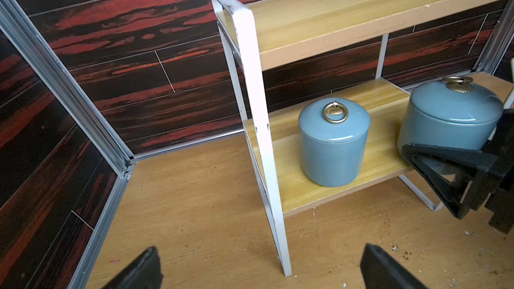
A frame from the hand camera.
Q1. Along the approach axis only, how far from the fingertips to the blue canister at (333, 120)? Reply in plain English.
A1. The forward offset of the blue canister at (333, 120) from the gripper's fingertips along the approach axis is 13 centimeters.

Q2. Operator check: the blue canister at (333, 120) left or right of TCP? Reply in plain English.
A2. To grasp the blue canister at (333, 120), the jaws have to slide right.

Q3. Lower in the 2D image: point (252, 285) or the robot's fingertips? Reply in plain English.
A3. In the 2D image, point (252, 285) appears lower than the robot's fingertips.

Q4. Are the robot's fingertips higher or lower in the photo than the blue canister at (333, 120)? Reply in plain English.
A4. In the photo, the robot's fingertips appear lower than the blue canister at (333, 120).

